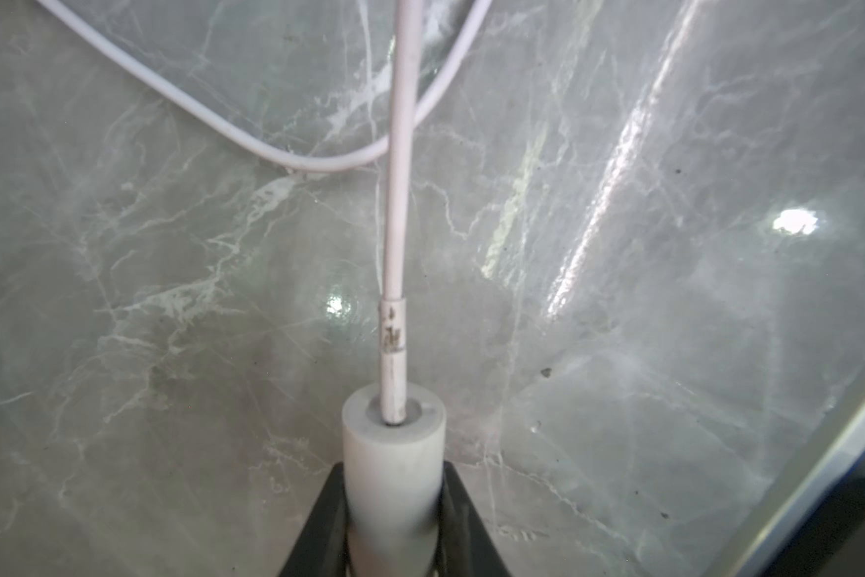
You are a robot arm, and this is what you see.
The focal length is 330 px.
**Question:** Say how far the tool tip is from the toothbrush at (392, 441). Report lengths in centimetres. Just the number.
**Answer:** 3.5

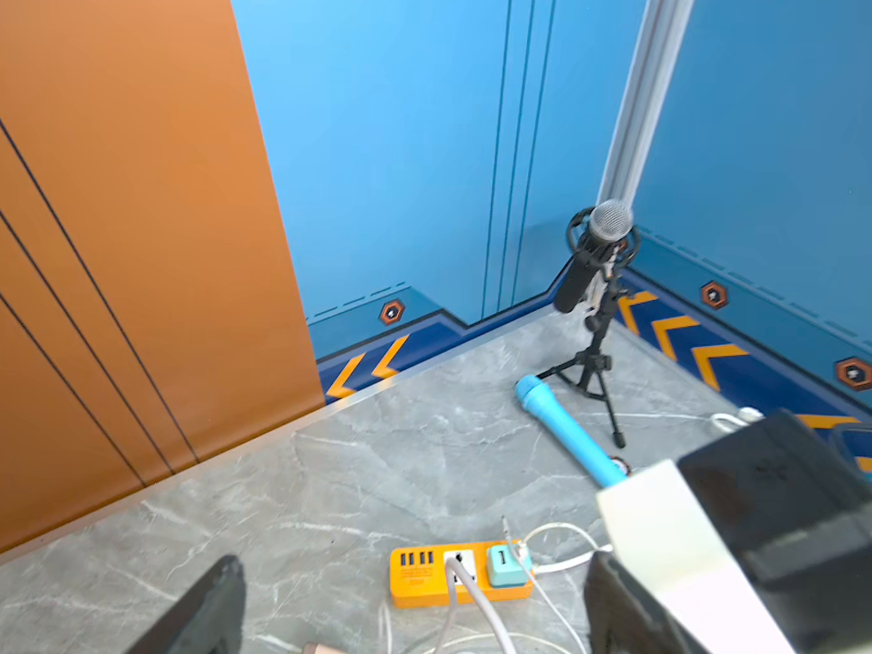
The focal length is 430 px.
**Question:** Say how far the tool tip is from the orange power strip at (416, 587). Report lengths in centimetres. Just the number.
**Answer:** 42.4

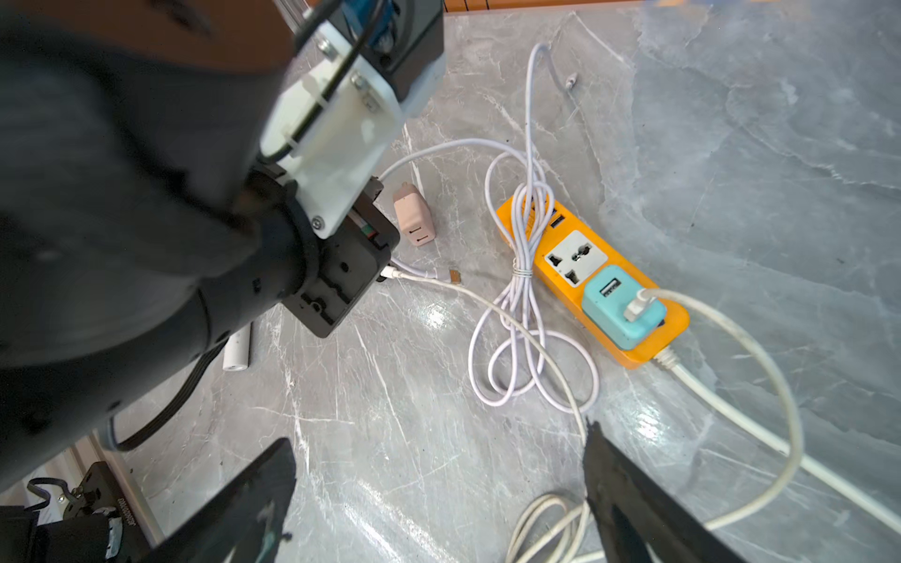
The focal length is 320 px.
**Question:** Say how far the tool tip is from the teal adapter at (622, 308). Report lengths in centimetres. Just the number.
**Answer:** 14.0

